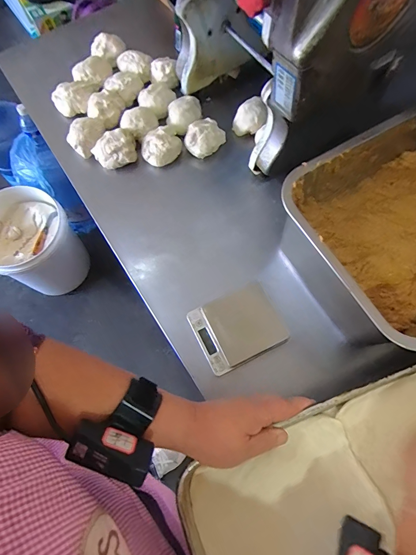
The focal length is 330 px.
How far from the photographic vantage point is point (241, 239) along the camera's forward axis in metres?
0.580

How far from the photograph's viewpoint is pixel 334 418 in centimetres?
37.4

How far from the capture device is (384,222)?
52.9 centimetres

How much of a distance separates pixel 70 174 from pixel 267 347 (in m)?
0.459

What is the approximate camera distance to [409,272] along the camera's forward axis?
481 millimetres

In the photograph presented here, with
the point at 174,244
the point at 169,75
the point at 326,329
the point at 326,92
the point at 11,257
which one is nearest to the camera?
the point at 326,92

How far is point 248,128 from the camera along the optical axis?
2.018ft

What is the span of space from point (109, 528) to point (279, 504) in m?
0.184

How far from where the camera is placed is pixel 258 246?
22.81 inches

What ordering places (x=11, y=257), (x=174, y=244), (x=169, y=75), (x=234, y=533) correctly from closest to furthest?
1. (x=234, y=533)
2. (x=174, y=244)
3. (x=169, y=75)
4. (x=11, y=257)

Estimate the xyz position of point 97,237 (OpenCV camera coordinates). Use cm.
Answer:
(-47.2, -17.0, 141.7)

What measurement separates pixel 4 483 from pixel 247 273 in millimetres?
439

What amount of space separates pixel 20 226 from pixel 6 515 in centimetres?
109.7

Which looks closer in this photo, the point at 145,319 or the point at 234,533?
the point at 234,533

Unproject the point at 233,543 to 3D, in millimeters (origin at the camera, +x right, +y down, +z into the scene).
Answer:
(27, 278, 346)

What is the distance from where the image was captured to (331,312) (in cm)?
50.6

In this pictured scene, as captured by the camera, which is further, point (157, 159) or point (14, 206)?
point (14, 206)

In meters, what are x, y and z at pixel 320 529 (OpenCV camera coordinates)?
(0.118, 0.263, 0.345)

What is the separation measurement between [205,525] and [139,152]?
0.578 meters

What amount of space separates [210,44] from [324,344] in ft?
1.792

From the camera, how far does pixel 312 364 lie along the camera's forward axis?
497mm

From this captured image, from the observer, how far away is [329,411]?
38.1 centimetres

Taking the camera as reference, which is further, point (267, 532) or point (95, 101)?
point (95, 101)
